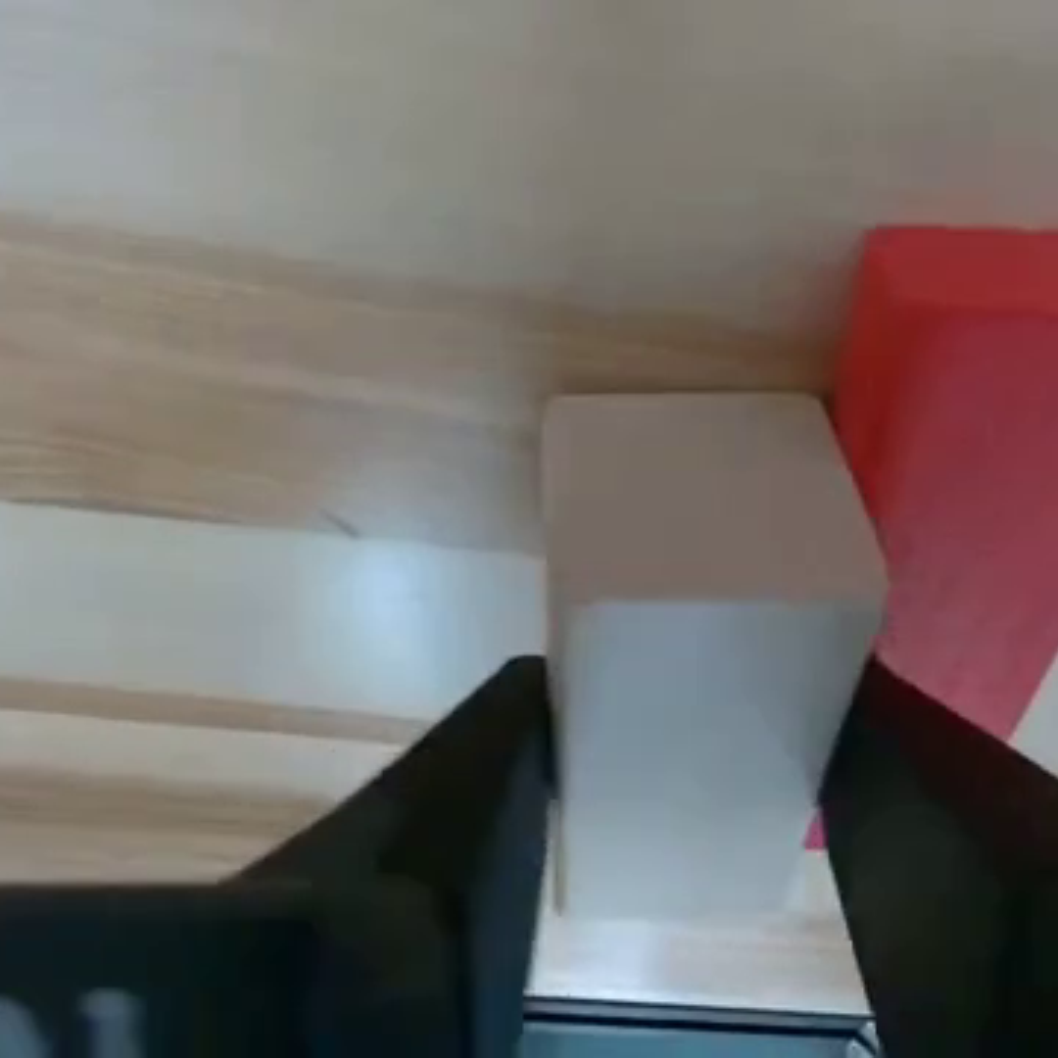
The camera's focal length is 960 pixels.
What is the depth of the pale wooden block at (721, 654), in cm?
8.3
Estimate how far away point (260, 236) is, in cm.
9.0
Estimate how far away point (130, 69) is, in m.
0.080
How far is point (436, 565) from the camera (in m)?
0.119
